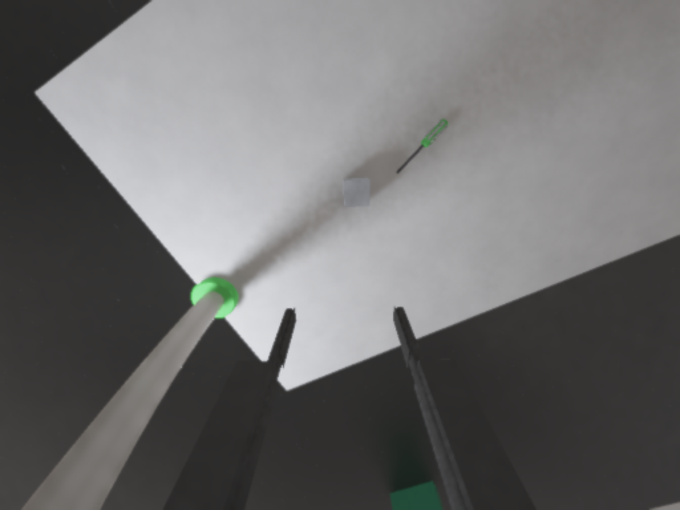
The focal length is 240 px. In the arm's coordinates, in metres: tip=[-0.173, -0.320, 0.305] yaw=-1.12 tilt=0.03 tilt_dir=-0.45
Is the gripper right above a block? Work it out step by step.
Block: at (356, 191)
Going straight down, the gripper lands at: (338, 209)
Gap right in the image ≈ 0.030 m
Gap up in the image ≈ 0.036 m
Image right, in the arm's axes = (cos(yaw), sin(yaw)) = (cos(-1.12), sin(-1.12)) = (0.436, -0.900)
Image up, in the arm's axes = (-sin(yaw), cos(yaw)) = (0.900, 0.436)
Move = gap right * image right + gap up * image up = 0.030 * (0.436, -0.900) + 0.036 * (0.900, 0.436) = (0.045, -0.011) m
Target = tip + move = (-0.173, -0.320) + (0.045, -0.011) = (-0.128, -0.331) m
Distance to move = sqrt(0.045^2 + (-0.011)^2) = 0.046 m
Lined up (within 0.02 m)? 0.046 >= 0.02, so no
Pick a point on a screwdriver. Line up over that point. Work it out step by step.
Screwdriver: at (428, 140)
Going straight down, the gripper lands at: (338, 209)
Gap right in the image ≈ 0.150 m
Gap up in the image ≈ 0.113 m
Image right, in the arm's axes = (cos(yaw), sin(yaw)) = (cos(-1.12), sin(-1.12)) = (0.436, -0.900)
Image up, in the arm's axes = (-sin(yaw), cos(yaw)) = (0.900, 0.436)
Move = gap right * image right + gap up * image up = 0.150 * (0.436, -0.900) + 0.113 * (0.900, 0.436) = (0.167, -0.086) m
Target = tip + move = (-0.173, -0.320) + (0.167, -0.086) = (-0.006, -0.406) m
Distance to move = sqrt(0.167^2 + (-0.086)^2) = 0.188 m
Lined up to begin with (within 0.02 m)? 0.188 >= 0.02, so no
